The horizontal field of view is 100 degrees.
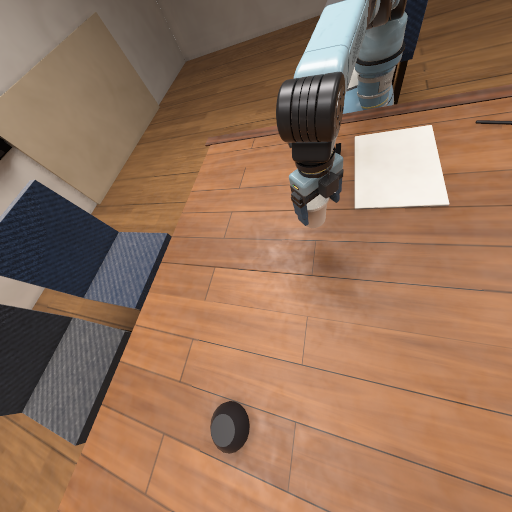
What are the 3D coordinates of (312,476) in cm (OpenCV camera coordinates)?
(11.7, 45.6, 43.7)

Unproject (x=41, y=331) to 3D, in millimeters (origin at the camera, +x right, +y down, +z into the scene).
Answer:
(-1146, 403, 1130)

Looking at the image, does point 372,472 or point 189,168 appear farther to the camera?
point 189,168

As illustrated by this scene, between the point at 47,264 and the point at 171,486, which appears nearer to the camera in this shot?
the point at 171,486

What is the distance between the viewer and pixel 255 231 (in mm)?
761

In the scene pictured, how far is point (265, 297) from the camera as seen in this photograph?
64.0 cm

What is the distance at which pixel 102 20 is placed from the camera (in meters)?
2.637

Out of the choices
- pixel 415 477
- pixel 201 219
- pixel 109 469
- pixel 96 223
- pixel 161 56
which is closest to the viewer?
pixel 415 477

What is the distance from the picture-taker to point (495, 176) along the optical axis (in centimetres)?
58.8

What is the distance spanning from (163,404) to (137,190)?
2580 mm

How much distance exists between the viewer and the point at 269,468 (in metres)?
0.464

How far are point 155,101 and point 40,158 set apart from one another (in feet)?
6.572

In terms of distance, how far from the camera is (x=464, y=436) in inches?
15.66

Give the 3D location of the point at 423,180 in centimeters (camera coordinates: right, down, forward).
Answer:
(50.7, -22.9, 64.0)

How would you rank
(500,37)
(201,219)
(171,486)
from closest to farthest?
1. (171,486)
2. (201,219)
3. (500,37)

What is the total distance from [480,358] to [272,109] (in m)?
2.758

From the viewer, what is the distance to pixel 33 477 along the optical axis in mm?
1400

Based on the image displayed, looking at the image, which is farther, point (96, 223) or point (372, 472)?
point (96, 223)

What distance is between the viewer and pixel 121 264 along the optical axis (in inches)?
52.66

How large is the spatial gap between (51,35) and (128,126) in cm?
96.4

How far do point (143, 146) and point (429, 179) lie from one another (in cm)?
345.1

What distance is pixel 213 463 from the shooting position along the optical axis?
498mm

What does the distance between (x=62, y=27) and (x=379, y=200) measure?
373.6cm
